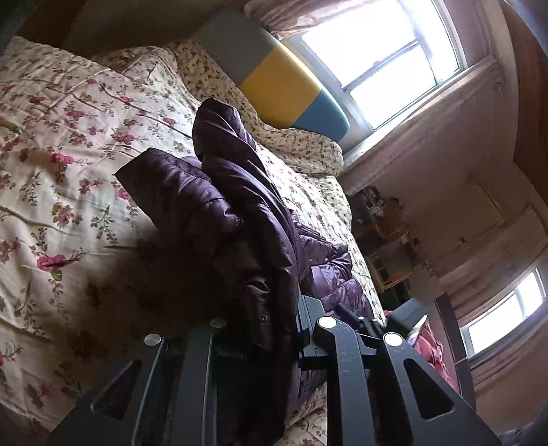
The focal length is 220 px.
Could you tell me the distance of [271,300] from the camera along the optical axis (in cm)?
9.0

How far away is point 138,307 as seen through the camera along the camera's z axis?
0.155 metres

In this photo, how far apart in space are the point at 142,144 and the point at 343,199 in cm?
113.7

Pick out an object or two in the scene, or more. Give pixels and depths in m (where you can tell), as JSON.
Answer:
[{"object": "purple puffer jacket", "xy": [234, 211]}, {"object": "floral bedspread", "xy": [62, 141]}, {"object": "headboard", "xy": [289, 89], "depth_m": 0.991}]

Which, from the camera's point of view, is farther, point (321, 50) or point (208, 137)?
point (321, 50)

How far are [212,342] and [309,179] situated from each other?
1.268 m

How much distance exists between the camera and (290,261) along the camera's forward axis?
9.7 cm

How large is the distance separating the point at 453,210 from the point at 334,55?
99.79 inches

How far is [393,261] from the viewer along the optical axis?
2.017 metres

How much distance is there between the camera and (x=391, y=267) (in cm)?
197.5

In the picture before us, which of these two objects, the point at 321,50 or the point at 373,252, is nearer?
the point at 321,50

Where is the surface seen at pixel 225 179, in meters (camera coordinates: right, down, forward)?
(-0.027, -0.024, 0.116)

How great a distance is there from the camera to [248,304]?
86mm

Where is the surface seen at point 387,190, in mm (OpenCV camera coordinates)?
(1273, -376, 2162)

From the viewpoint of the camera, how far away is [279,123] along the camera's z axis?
43.49 inches

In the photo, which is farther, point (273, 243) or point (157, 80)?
point (157, 80)

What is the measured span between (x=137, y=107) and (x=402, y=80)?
1.904 meters

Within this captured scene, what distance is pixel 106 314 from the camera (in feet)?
0.419
